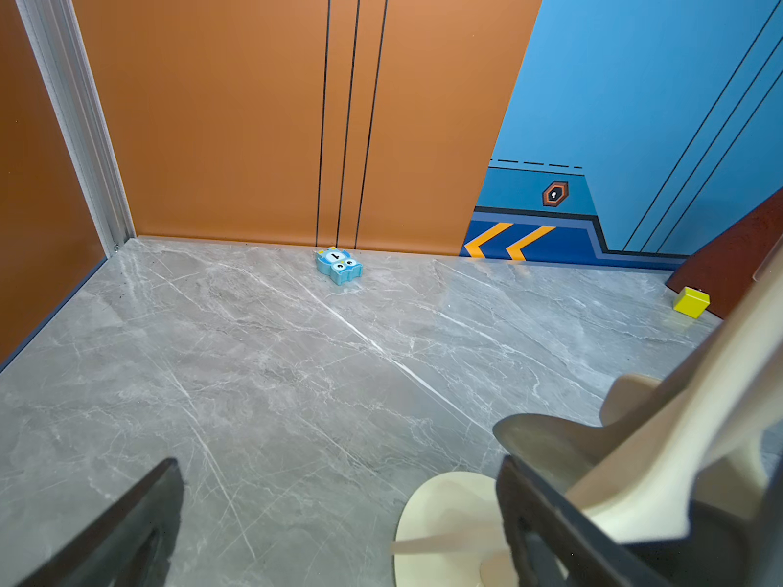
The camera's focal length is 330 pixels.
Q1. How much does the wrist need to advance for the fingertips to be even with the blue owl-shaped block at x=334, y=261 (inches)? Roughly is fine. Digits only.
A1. 16

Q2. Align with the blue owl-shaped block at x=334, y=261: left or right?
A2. left

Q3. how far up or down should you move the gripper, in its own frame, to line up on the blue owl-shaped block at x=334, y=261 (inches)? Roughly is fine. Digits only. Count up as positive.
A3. -4

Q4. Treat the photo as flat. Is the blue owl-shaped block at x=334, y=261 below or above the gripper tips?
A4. above

